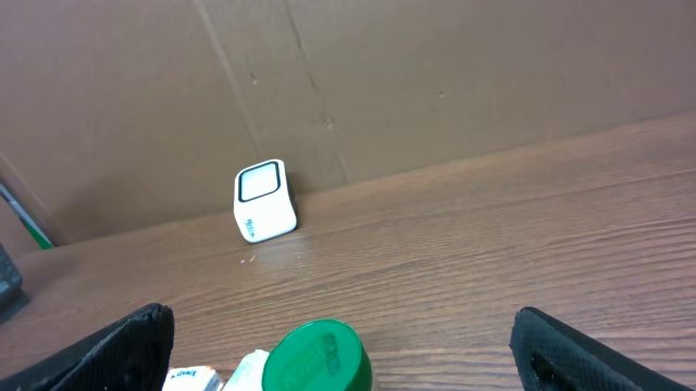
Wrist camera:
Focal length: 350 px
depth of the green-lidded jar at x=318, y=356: 9 inches
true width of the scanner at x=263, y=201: 4 inches
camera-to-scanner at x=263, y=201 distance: 21 inches
